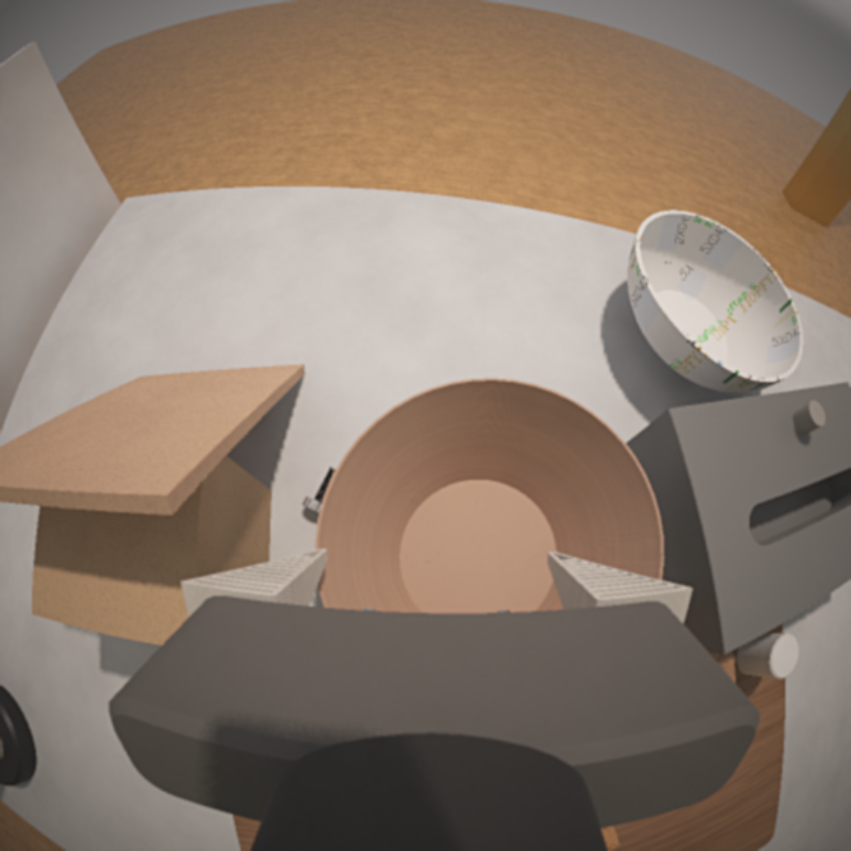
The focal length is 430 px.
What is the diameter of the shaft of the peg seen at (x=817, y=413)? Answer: 1.7 centimetres.
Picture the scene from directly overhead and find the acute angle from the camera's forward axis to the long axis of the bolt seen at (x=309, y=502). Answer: 21 degrees.
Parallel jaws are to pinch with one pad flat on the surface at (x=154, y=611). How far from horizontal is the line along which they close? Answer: 90 degrees.
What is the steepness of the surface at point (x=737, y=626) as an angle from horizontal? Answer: 0 degrees.
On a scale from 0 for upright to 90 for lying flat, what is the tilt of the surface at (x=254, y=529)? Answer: 0 degrees.
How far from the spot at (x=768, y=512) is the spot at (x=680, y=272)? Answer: 21.5 centimetres.
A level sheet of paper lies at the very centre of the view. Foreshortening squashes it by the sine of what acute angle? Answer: 68 degrees.
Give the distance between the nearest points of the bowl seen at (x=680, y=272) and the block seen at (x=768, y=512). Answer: 1.1 centimetres.
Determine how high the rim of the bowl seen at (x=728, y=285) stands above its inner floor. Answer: 6.2 centimetres.
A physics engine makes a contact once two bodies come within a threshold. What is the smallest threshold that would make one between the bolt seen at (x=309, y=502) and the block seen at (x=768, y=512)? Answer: 17.6 centimetres.
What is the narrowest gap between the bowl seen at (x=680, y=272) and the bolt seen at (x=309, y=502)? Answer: 22.0 centimetres.
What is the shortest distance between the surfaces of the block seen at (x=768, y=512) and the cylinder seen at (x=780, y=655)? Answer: 2.2 centimetres.
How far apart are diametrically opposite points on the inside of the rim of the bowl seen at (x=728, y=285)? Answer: 14.9 centimetres.
